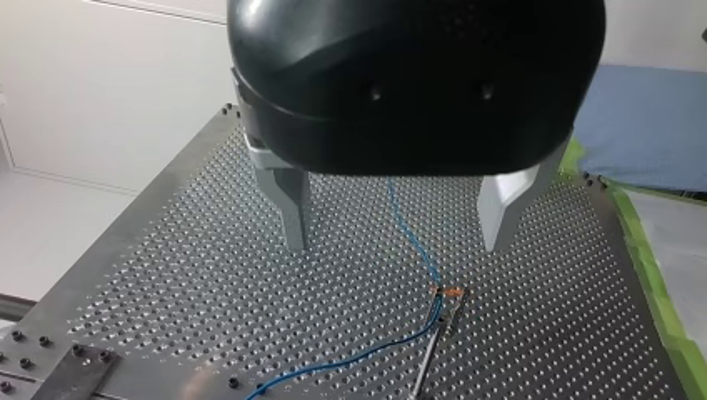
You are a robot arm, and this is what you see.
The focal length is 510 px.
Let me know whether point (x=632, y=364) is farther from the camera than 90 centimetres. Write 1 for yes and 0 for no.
0
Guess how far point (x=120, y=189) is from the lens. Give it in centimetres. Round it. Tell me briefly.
Point (x=120, y=189) has a depth from the camera of 191 centimetres.
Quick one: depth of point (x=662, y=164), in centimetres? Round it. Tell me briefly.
The camera sees point (x=662, y=164) at a depth of 111 centimetres.
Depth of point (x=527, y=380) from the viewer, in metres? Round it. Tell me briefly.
Measured from the camera, point (x=527, y=380) is 0.61 metres away.
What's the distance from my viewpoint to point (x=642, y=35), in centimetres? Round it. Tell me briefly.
The camera is separated from point (x=642, y=35) by 137 centimetres.
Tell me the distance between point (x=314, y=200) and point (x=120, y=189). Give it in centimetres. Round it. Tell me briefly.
In the real scene, point (x=314, y=200) and point (x=120, y=189) are separated by 134 centimetres, point to point.
